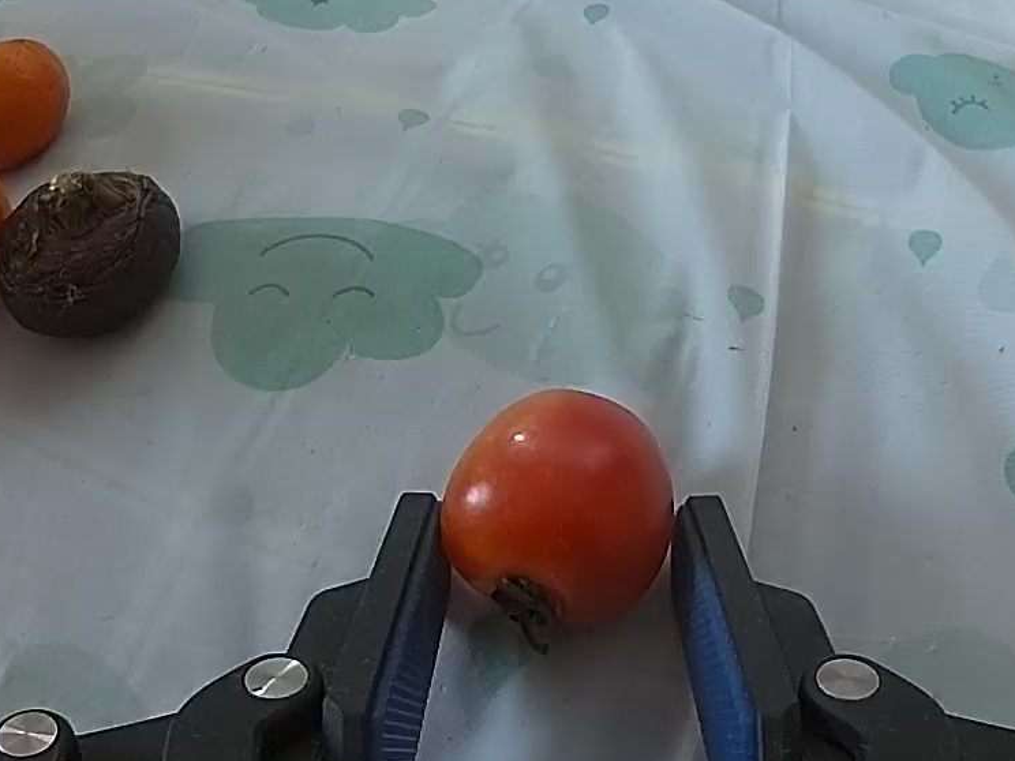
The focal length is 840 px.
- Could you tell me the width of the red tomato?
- around 3.2 cm
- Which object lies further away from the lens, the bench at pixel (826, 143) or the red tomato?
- the bench
